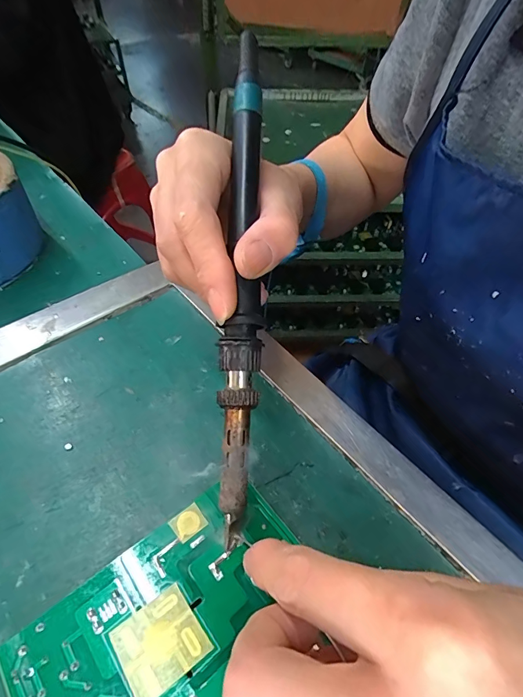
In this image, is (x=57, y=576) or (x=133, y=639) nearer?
(x=133, y=639)

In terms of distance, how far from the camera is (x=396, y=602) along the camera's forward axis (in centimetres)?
9.4

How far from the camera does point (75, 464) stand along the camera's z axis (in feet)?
0.713

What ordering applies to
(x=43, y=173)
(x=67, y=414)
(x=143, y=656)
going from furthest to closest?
(x=43, y=173) > (x=67, y=414) > (x=143, y=656)

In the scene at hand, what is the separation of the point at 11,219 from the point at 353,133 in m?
0.302

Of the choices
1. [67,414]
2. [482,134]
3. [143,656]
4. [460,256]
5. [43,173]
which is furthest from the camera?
[43,173]

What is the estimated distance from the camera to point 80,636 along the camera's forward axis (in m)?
0.150

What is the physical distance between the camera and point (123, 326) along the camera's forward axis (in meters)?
0.282

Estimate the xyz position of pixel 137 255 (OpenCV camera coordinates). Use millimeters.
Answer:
(-100, -75, 319)

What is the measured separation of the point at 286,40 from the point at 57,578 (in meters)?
1.168

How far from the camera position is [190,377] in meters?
0.256

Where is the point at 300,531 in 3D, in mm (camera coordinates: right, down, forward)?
(20, 92, 198)

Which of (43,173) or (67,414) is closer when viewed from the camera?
(67,414)

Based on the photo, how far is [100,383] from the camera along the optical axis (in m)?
0.250

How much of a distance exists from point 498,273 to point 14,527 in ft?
0.835

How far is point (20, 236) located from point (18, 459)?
6.63 inches

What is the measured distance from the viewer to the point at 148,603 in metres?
0.158

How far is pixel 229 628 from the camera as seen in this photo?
0.502ft

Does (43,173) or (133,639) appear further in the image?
(43,173)

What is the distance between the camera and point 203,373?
25.8 cm

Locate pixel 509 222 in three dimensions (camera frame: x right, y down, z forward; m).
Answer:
(0.093, -0.047, 0.148)

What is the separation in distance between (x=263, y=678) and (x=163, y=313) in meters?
0.234
